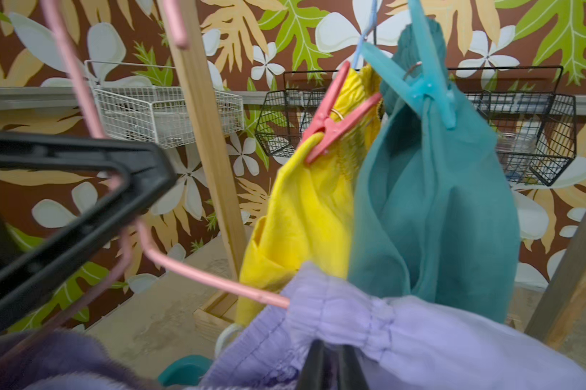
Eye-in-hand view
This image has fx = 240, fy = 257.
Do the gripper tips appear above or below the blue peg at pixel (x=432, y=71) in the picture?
Below.
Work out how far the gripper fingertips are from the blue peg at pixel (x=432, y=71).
Around 0.120m.
